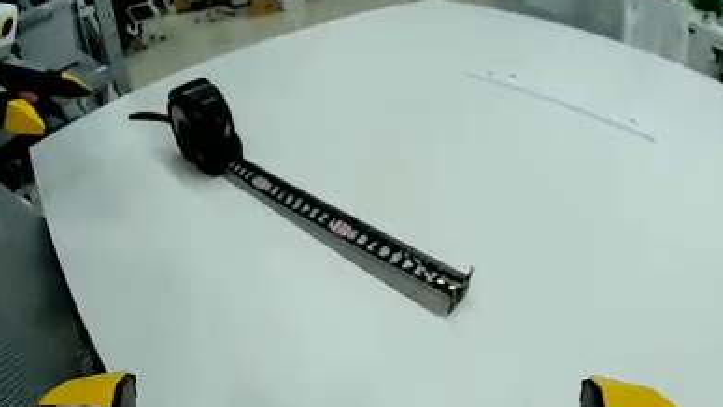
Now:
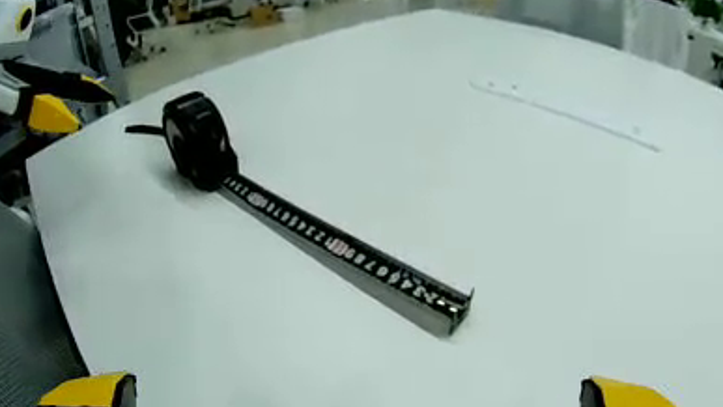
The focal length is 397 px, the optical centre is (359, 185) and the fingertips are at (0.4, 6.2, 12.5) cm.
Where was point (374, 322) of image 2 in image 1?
[375, 303]
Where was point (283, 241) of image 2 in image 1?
[287, 223]
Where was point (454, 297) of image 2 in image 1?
[453, 276]
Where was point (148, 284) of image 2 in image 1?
[155, 268]
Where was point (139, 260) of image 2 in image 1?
[144, 245]
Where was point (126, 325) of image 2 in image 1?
[131, 311]
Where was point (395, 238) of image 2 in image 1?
[398, 222]
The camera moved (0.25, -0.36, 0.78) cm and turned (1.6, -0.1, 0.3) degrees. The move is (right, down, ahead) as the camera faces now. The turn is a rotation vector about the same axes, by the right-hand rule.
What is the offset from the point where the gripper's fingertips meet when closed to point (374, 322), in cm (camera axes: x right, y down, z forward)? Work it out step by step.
Same point in image 1: (375, 303)
Lens distortion: small
Corrected for the turn = (375, 303) rotated by (-1.6, 0.1, -0.3) degrees = (376, 315)
Parallax in y = 315 - 322 = -7 px, too small to triangulate
Estimated depth ~ 22.7 cm
Right of the camera ~ 0.9 cm
Down from the camera ~ 8.1 cm
From the fingertips = (right, down, depth) - fingertips = (0.9, 8.1, 22.7) - (0.4, 6.2, 12.5) = (0.5, 1.9, 10.2) cm
Between the fingers? no
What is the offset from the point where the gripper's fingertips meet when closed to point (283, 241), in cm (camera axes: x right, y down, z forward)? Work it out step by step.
Same point in image 1: (287, 223)
Lens distortion: small
Corrected for the turn = (287, 223) rotated by (-1.6, 0.1, -0.3) degrees = (288, 235)
Parallax in y = 235 - 241 = -6 px, too small to triangulate
Estimated depth ~ 29.5 cm
Right of the camera ~ -5.8 cm
Down from the camera ~ 4.2 cm
From the fingertips = (right, down, depth) - fingertips = (-5.8, 4.2, 29.5) - (0.4, 6.2, 12.5) = (-6.2, -2.0, 17.0) cm
Between the fingers? no
